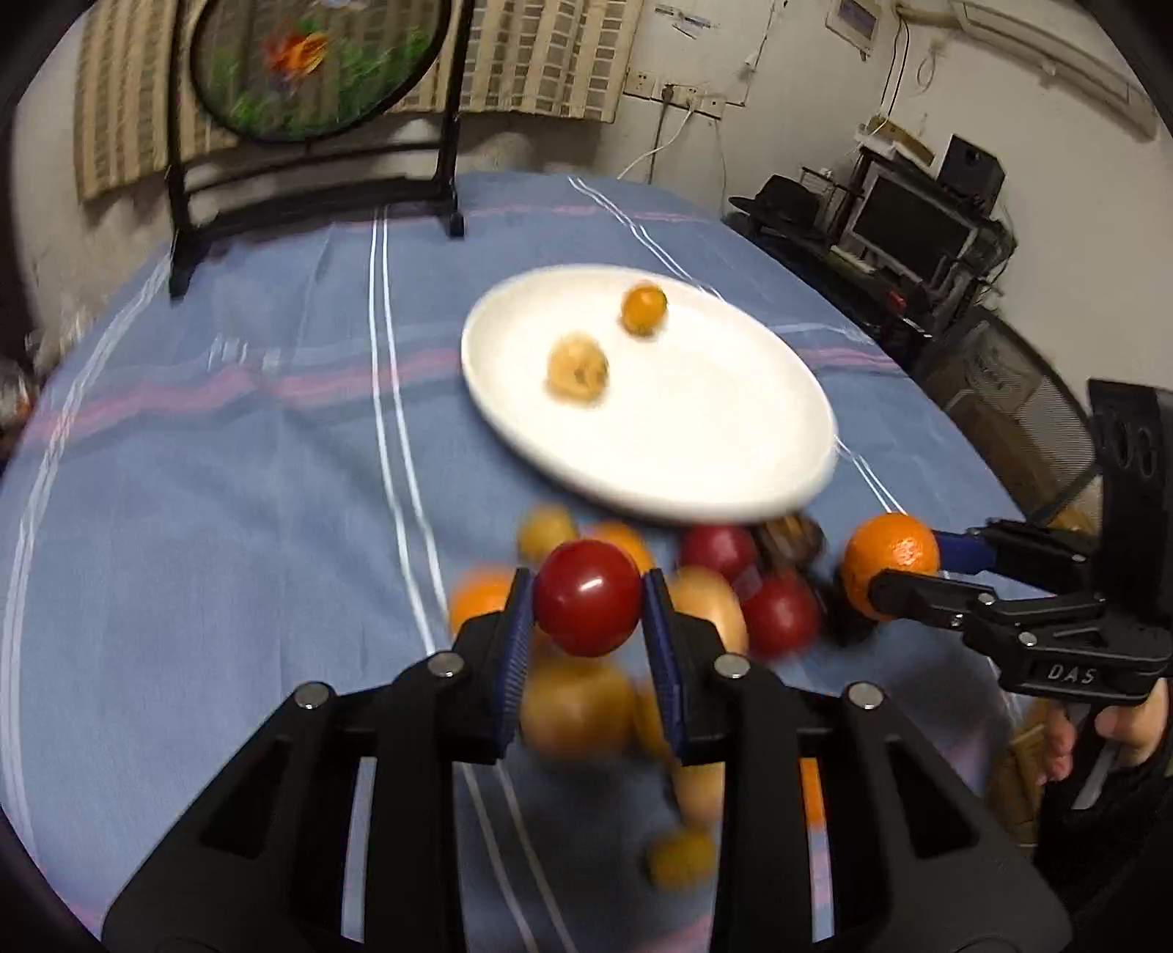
With only the camera's flash lighting them and equally reflective surfaces, which should I tell someone will look dimmer, the small red tomato located at (586, 598) or the pale yellow fruit located at (576, 366)? Return JSON. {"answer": "the pale yellow fruit"}
Should someone behind the camera, looking the same way, grab the blue striped cloth located at (219, 477) with their left or right hand if they want to reach across their body? Return JSON. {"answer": "right"}
